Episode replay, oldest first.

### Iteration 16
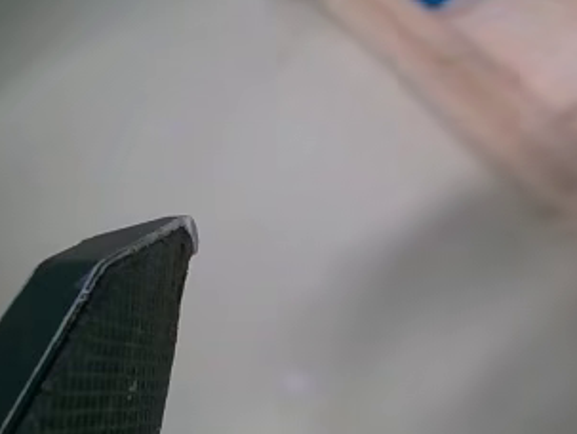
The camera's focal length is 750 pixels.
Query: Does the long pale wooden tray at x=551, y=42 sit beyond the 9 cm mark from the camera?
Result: yep

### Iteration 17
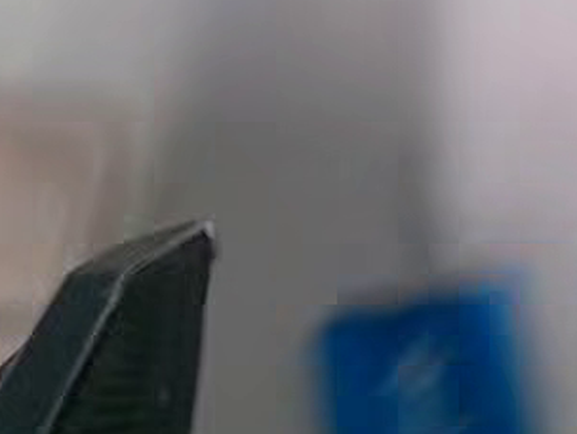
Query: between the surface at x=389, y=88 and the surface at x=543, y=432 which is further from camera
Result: the surface at x=389, y=88
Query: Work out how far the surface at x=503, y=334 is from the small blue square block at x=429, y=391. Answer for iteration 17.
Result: 1.5 cm
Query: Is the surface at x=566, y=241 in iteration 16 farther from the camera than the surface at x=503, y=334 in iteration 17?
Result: yep
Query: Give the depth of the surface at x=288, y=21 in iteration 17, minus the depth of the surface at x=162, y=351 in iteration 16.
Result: 5.6 cm
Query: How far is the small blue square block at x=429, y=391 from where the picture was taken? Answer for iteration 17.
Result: 11.7 cm
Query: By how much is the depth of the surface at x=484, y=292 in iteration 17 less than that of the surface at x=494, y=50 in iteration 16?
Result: 7.8 cm
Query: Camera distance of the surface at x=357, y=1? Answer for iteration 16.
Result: 22.7 cm
